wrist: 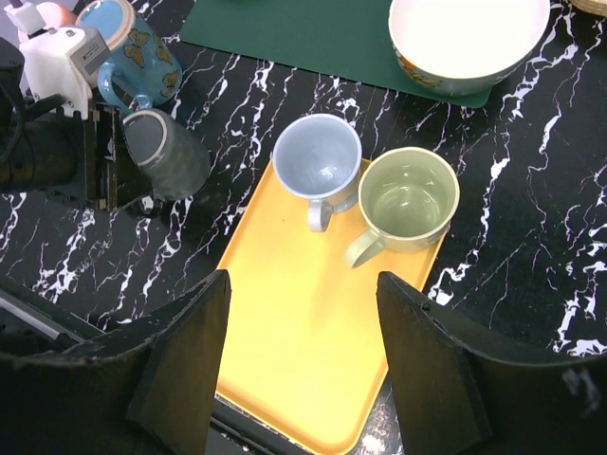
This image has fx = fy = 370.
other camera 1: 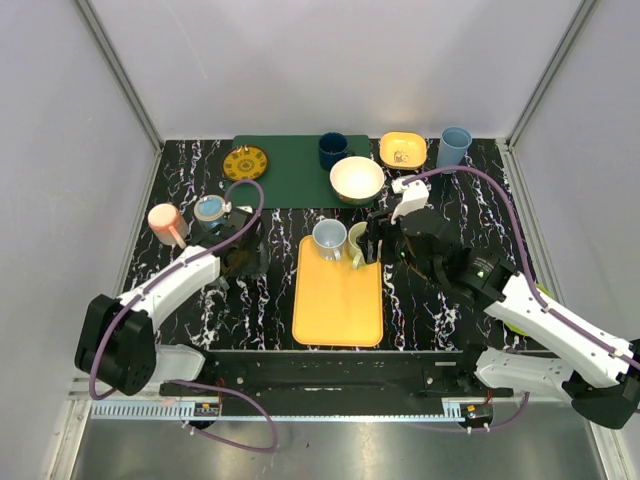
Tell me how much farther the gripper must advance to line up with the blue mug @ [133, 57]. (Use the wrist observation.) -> 37 cm.
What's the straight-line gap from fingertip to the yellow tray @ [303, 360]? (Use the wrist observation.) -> 28 cm.
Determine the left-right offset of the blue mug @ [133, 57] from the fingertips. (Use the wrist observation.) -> Left 21 cm.
